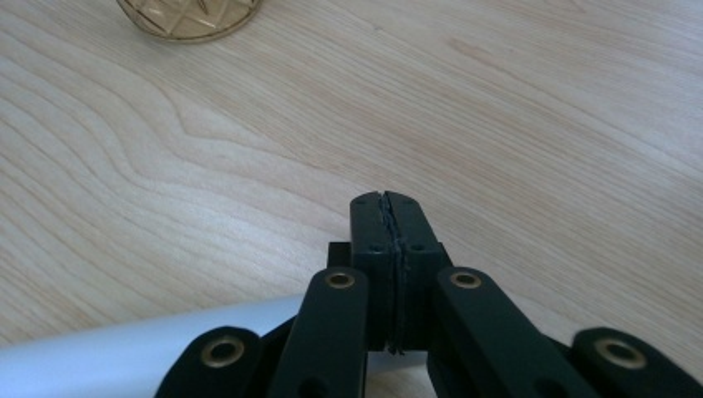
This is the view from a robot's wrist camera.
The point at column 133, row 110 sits 6 inches from the camera.
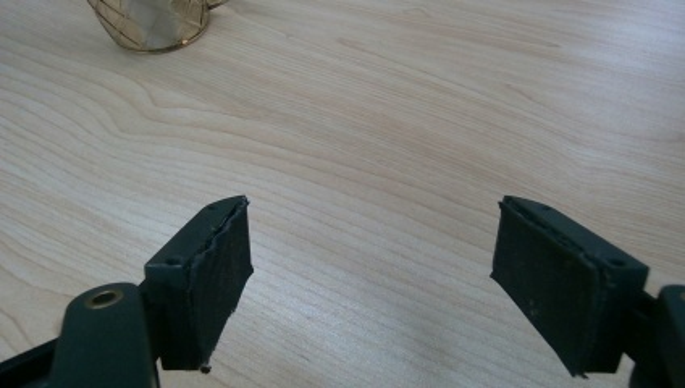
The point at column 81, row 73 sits 9 inches from the camera.
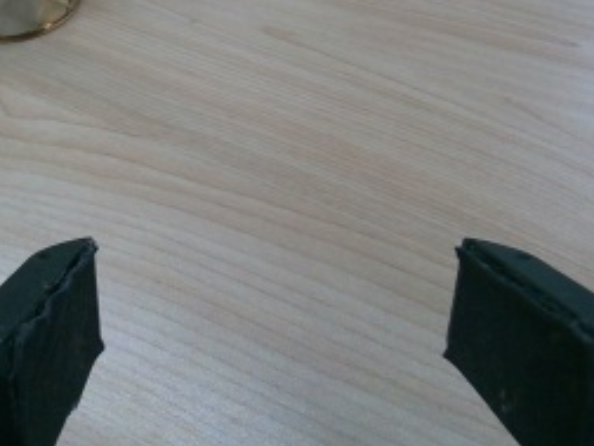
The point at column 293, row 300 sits 7 inches from the camera.
